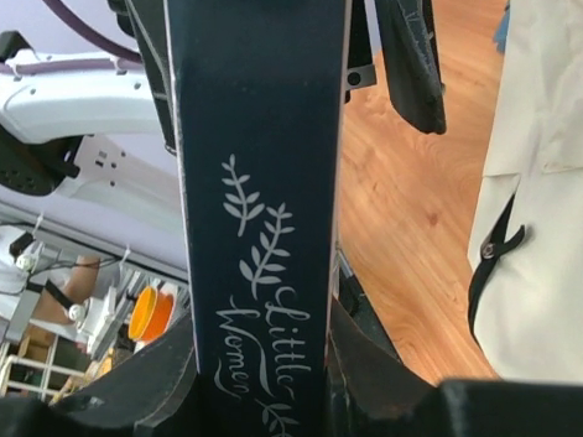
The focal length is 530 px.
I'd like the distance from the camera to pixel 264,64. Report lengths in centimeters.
About 6.5 cm
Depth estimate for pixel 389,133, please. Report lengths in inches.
About 27.6 in
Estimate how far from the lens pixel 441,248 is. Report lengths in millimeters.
About 533 mm
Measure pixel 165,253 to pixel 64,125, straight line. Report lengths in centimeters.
About 50.6 cm
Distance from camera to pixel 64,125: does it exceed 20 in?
No
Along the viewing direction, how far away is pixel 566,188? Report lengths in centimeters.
About 37.3 cm
